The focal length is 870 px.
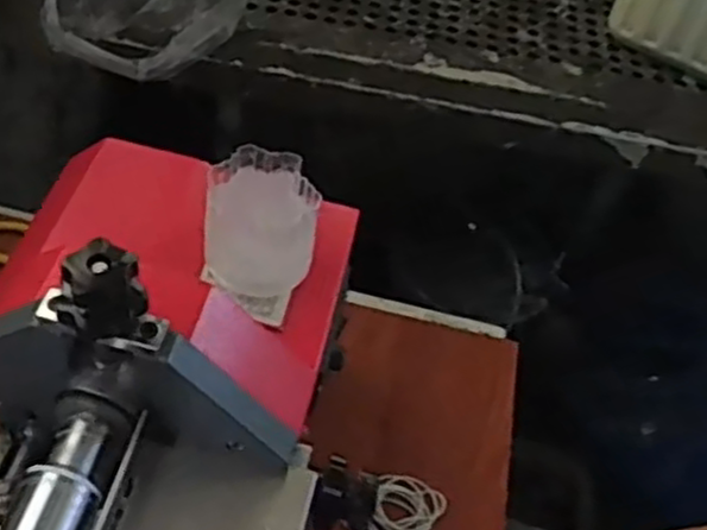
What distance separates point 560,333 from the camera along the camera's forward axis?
133.2 cm

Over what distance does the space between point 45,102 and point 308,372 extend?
3.500 ft

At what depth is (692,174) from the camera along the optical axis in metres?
0.941

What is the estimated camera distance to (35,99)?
4.528ft

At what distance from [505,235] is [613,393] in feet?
0.870

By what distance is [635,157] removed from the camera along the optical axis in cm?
91.9

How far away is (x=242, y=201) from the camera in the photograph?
0.551 metres

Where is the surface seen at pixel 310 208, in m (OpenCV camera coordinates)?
(-0.029, -0.037, 0.568)

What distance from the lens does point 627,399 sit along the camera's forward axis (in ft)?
4.126

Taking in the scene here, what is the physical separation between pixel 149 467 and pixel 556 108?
59.9cm

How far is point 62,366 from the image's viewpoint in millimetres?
481

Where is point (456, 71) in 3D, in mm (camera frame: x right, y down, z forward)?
(109, -209, 948)

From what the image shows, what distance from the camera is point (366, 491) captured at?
0.540 metres

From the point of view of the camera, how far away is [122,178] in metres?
0.626

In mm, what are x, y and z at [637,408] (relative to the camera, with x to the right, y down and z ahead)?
(379, 191, 1242)

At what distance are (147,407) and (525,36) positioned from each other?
0.697m
